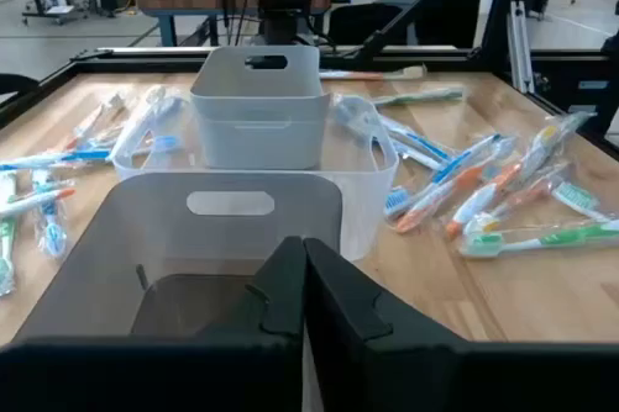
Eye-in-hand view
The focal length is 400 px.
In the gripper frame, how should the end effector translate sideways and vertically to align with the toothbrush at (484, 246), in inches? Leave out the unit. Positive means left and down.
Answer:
[-6.4, 3.6]
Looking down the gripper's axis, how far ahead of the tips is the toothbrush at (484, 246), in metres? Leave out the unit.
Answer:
0.187
